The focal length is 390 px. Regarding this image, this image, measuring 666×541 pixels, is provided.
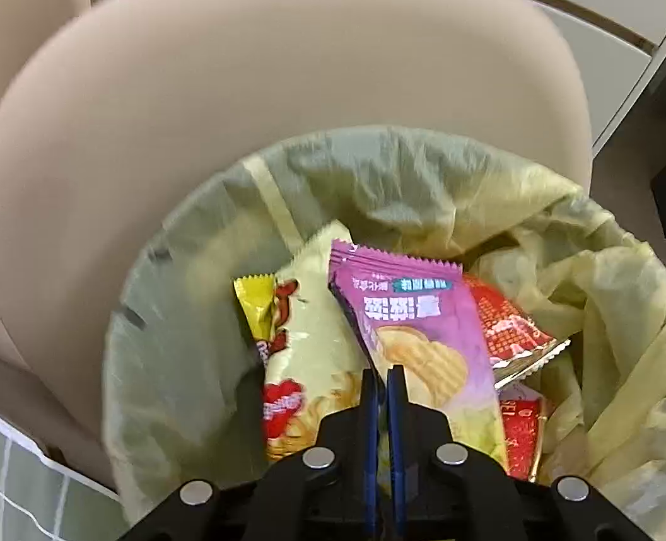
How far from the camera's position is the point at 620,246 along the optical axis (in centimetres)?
13.3

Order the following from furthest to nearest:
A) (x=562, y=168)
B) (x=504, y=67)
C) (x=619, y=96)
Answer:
1. (x=619, y=96)
2. (x=562, y=168)
3. (x=504, y=67)

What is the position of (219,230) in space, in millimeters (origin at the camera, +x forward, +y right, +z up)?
(165, -50, 18)

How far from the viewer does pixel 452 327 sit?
13.6 cm

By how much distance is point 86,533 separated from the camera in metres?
0.125

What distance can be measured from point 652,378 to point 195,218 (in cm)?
18.9

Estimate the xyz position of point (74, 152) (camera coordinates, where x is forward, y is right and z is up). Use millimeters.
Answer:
(134, -113, 51)

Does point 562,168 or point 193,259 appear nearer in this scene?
point 193,259

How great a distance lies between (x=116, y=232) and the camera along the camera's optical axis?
16.2cm

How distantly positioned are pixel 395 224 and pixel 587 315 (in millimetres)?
100

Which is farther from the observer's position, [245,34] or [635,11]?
[635,11]

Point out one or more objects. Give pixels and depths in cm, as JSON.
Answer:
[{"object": "yellow wrapper", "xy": [256, 309], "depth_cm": 17.4}, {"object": "cream snack bag", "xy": [313, 353], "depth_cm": 13.8}]

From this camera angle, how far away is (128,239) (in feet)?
0.546

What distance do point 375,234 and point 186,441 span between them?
0.132 m

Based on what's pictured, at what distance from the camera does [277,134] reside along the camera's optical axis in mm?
171

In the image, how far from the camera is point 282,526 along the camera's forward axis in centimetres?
5.7

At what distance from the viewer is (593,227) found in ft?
0.482

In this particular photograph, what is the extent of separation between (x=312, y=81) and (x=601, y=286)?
15.1cm
